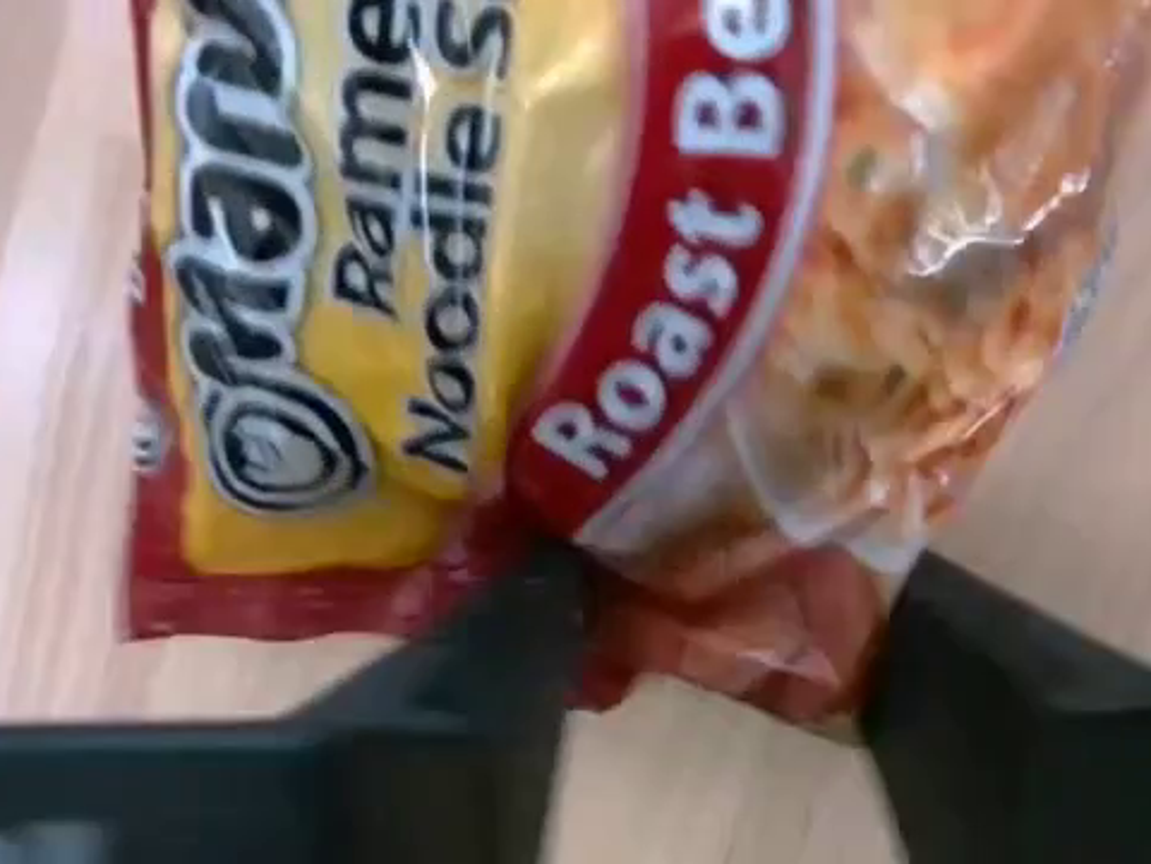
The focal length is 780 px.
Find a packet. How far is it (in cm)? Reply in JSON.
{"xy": [617, 272], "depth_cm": 6.6}
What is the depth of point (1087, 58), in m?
0.063
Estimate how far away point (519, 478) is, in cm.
7.8
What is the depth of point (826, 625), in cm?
7.8
